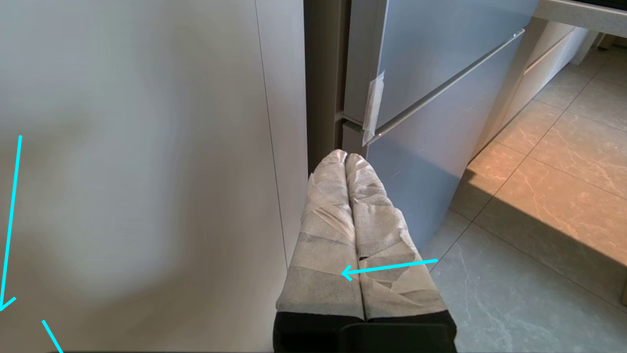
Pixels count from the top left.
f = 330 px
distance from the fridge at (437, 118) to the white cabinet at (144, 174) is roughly five hundred twelve millimetres
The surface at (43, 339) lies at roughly three hundred thirty-two millimetres from the camera.
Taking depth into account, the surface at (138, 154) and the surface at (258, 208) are two hundred twelve millimetres apart.
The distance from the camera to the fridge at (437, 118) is six hundred twenty-six millimetres.
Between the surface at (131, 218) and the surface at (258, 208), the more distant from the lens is the surface at (258, 208).
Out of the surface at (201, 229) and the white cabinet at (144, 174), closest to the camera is the white cabinet at (144, 174).
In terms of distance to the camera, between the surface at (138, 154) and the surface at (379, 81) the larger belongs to the surface at (379, 81).
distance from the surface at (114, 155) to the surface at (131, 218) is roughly seventy-seven millimetres
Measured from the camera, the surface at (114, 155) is two hundred ninety-two millimetres away.
